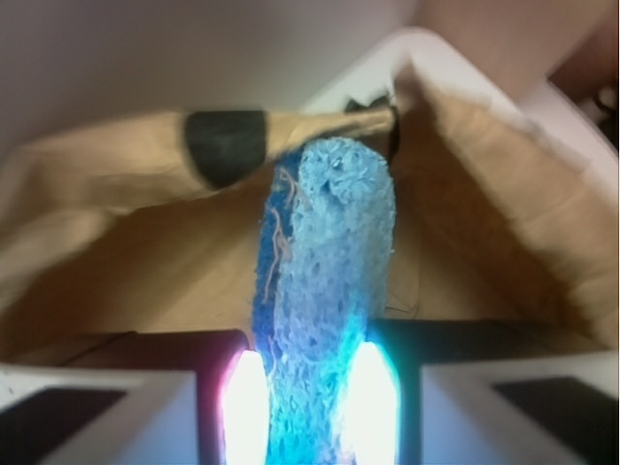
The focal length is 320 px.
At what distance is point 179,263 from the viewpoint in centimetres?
15.7

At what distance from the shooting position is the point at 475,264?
165 millimetres

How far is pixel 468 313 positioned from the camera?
0.161m

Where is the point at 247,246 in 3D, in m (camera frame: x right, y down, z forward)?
(-0.025, 0.005, 0.167)

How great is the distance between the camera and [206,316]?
0.535 ft

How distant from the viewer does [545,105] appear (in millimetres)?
180

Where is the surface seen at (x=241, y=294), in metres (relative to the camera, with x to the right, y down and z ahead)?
(-0.027, 0.029, 0.164)

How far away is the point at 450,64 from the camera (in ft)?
0.576

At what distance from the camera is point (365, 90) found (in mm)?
180

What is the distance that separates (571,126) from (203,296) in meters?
0.236

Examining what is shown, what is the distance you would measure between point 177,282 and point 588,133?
0.256 m

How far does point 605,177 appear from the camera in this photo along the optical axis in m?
0.173

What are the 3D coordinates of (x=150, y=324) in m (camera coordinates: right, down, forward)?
(-0.074, 0.045, 0.162)

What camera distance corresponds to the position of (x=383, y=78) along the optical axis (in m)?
0.180
